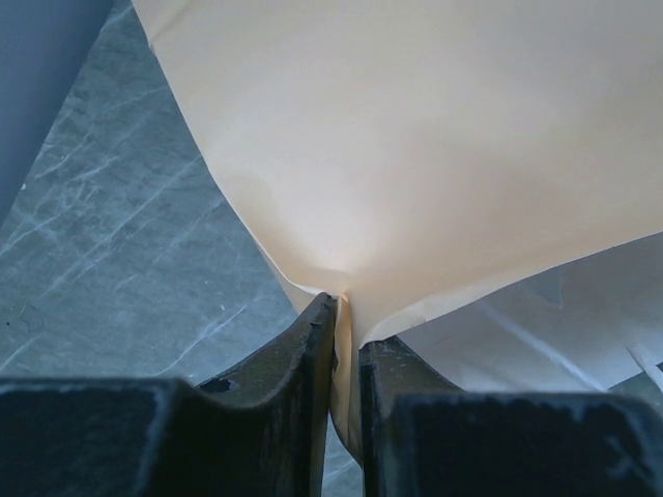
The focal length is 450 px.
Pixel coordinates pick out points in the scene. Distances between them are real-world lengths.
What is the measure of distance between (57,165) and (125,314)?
0.416ft

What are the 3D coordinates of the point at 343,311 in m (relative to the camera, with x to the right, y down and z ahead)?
(0.004, 0.018, 0.127)

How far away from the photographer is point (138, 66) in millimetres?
347

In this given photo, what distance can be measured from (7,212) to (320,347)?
0.364 m

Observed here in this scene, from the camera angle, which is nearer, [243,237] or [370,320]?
[370,320]

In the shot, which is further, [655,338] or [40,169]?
[40,169]

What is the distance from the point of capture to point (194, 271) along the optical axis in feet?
1.089

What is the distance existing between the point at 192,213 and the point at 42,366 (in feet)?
0.533

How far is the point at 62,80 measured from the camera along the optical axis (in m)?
0.355

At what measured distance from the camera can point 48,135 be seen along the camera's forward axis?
1.172 feet

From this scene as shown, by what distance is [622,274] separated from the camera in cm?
27.7

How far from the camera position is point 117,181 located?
0.346 m

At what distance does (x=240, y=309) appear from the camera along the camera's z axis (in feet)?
1.064

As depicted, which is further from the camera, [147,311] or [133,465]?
[147,311]

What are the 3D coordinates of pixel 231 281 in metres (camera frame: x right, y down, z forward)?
(-0.071, 0.024, 0.327)

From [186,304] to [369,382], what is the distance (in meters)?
0.277

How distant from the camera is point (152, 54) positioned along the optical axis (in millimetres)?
344

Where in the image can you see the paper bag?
[496,135]
